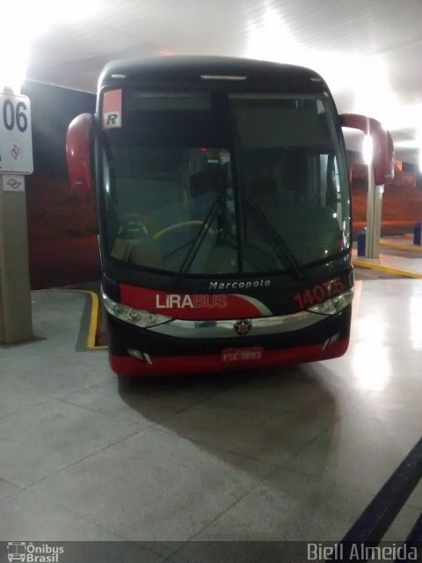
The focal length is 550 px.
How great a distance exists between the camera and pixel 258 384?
18.3ft

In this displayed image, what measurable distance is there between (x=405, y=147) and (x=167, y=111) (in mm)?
19088

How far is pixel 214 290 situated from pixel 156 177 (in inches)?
46.2

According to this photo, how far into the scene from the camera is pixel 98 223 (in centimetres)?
513

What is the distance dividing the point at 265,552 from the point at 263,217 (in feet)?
9.38

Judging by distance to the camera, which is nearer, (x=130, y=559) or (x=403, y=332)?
(x=130, y=559)

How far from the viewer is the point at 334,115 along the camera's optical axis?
5.29 metres

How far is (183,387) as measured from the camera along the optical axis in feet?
18.0

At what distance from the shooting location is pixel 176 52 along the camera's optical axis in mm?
8773

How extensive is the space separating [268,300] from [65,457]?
2118 mm

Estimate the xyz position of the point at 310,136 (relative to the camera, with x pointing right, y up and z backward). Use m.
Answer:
(0.95, 1.38, -5.21)

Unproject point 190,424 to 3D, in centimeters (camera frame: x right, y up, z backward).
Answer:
(-18, -121, -462)

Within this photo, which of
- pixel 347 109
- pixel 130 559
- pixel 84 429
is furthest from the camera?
pixel 347 109

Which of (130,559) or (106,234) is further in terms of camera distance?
(106,234)

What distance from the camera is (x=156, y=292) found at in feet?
15.7

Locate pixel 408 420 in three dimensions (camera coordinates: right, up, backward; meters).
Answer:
(1.68, -1.19, -4.65)

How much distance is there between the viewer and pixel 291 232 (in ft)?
16.5

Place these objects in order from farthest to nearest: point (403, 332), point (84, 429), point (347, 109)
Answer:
point (347, 109), point (403, 332), point (84, 429)

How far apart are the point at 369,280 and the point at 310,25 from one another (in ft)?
21.8

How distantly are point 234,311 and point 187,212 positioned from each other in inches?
39.2

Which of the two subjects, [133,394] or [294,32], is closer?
[133,394]

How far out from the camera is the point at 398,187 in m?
64.9

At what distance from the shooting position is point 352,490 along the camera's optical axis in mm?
3551
